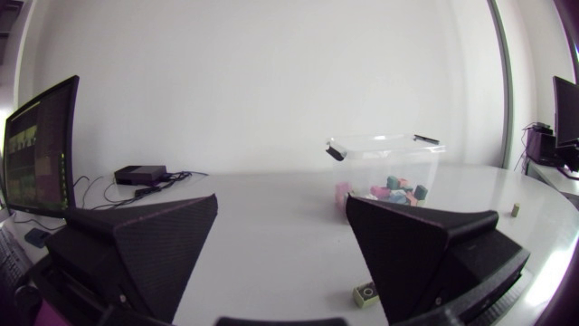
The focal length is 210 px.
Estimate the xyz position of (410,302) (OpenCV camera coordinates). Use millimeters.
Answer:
(44, 53, 44)

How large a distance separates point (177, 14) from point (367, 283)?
108.9cm

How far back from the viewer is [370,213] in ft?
0.256

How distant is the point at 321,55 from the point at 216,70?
41.6 cm

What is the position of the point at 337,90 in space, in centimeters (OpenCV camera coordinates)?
(22.1, -22.4, 75.6)

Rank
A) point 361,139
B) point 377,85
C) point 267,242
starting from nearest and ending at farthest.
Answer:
point 267,242 → point 361,139 → point 377,85

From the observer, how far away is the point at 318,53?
727 mm

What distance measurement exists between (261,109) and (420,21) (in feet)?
2.855

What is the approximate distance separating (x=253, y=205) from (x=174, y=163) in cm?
49.1

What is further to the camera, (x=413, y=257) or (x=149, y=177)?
(x=149, y=177)

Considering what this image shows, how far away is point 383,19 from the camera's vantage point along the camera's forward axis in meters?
0.682

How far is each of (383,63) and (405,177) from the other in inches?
21.63

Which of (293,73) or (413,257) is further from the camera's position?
(293,73)

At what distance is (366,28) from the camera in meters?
0.696

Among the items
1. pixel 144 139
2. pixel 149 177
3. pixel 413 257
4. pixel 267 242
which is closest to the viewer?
pixel 413 257

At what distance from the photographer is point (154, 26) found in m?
0.700

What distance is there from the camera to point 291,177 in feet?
2.535

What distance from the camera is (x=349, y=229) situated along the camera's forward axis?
0.409m

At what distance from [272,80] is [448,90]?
85.6 cm

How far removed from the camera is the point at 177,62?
29.09 inches

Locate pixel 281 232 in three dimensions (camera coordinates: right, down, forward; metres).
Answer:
(0.002, 0.186, 0.424)

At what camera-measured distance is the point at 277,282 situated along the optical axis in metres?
0.277
